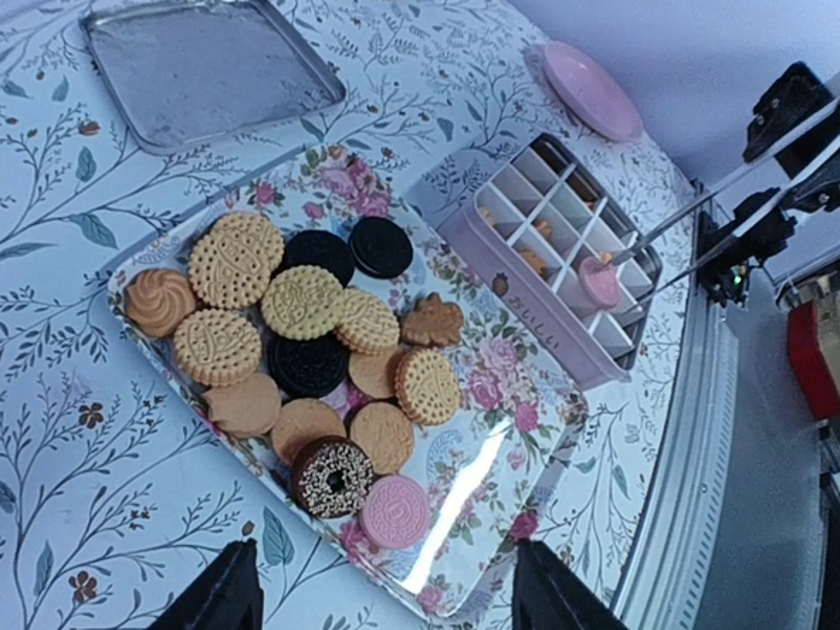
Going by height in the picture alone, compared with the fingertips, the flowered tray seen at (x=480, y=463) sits higher.
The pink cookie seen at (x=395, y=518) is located 17.8 centimeters from the end effector's fingertips.
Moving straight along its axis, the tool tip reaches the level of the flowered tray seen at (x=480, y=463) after 17.6 centimeters.
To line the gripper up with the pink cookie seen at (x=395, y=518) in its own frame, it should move 0.5 centimeters to the right and 12.7 centimeters down.
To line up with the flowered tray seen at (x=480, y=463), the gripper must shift right.
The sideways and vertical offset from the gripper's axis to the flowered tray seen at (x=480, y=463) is 6.2 centimeters to the right and 13.0 centimeters down.
